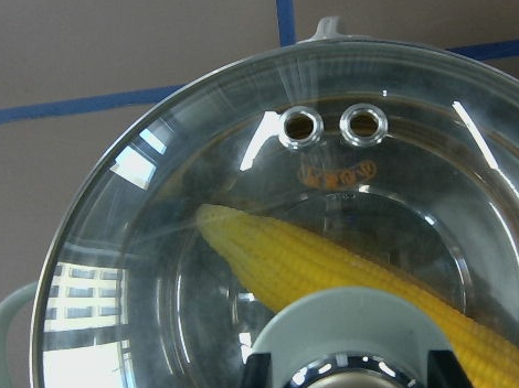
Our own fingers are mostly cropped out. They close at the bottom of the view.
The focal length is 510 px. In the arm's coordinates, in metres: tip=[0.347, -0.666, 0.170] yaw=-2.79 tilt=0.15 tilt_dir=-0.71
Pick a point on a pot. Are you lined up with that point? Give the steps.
Pot: at (412, 153)
Spot straight below the gripper: (349, 379)
Offset right in the picture ≈ 0.032 m
Offset up in the picture ≈ 0.080 m
Picture right, in the arm's axes = (cos(yaw), sin(yaw)) = (cos(-2.79), sin(-2.79)) = (-0.939, -0.344)
Picture up, in the arm's axes = (-sin(yaw), cos(yaw)) = (0.344, -0.939)
Move = offset right · picture right + offset up · picture up = 0.032 · (-0.939, -0.344) + 0.080 · (0.344, -0.939) = (-0.003, -0.086) m
Goal = tip + move = (0.347, -0.666) + (-0.003, -0.086) = (0.344, -0.752) m
Length of the move = √((-0.003)² + (-0.086)²) = 0.086 m
Lined up (within 0.02 m)? 0.086 ≥ 0.02, so no
